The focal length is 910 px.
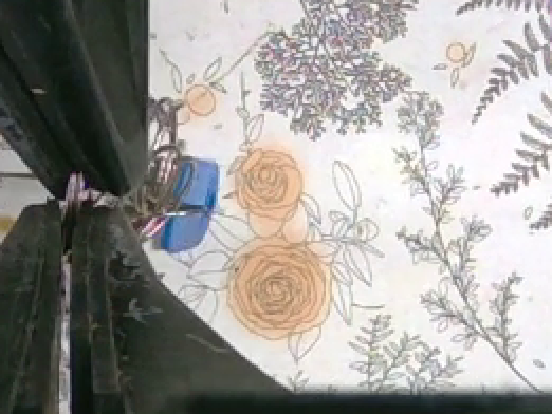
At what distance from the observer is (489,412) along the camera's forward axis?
0.036 meters

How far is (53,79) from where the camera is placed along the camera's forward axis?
0.359 feet

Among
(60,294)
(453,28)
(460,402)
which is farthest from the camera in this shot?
(453,28)

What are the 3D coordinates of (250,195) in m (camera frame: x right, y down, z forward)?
(-0.011, -0.005, 0.368)

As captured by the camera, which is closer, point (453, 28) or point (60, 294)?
point (60, 294)

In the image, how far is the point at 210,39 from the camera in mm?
364

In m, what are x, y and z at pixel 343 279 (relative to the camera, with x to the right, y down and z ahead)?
(0.024, 0.028, 0.373)

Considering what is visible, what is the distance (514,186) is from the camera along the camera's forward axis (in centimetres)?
37.9

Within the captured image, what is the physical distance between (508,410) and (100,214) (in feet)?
0.328

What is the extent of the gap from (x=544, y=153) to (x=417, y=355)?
9.3 cm

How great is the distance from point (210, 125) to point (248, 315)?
7.7 cm

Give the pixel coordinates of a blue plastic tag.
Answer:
(187, 189)

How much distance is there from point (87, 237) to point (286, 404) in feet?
0.295

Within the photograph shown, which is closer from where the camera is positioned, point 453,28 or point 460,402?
point 460,402

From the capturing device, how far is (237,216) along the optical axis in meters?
0.368

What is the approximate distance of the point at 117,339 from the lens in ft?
0.289

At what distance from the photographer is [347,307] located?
14.72 inches

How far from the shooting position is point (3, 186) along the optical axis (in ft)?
1.169
